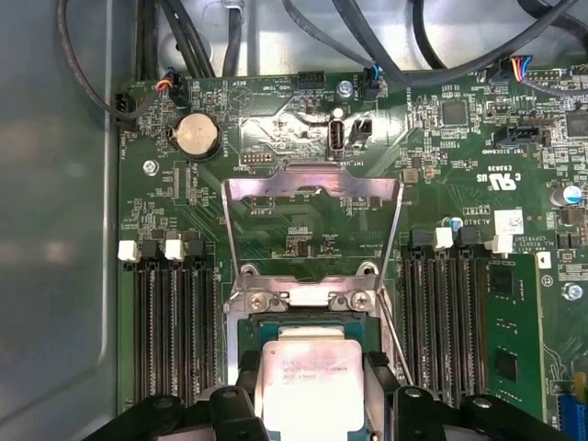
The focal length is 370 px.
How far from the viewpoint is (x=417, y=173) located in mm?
170

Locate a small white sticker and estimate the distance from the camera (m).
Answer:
[508, 222], 0.168 m

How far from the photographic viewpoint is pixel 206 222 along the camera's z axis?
0.566ft

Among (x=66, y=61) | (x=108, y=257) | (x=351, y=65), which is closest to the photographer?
(x=66, y=61)

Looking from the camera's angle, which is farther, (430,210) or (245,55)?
(245,55)

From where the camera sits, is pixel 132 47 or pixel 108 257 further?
pixel 132 47

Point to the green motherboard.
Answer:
(303,224)

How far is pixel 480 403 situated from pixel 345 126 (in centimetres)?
12.4

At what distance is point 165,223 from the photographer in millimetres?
173

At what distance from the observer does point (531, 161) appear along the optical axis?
6.69 inches

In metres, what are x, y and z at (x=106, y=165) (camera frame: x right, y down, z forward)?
(-0.087, -0.028, 0.170)

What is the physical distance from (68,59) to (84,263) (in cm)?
8.1

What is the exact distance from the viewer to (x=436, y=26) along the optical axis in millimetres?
190

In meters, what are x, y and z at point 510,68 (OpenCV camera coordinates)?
(0.096, -0.069, 0.159)

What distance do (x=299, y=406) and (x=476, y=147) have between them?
14.1cm

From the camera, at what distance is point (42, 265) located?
0.418 ft

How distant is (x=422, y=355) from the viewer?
0.164 metres

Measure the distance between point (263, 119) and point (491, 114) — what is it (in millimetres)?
109

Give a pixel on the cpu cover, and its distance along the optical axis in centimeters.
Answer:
(312, 178), 17.1 centimeters

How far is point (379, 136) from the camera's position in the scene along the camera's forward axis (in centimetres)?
17.3

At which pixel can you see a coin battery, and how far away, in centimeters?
(197,135), 16.9 centimeters
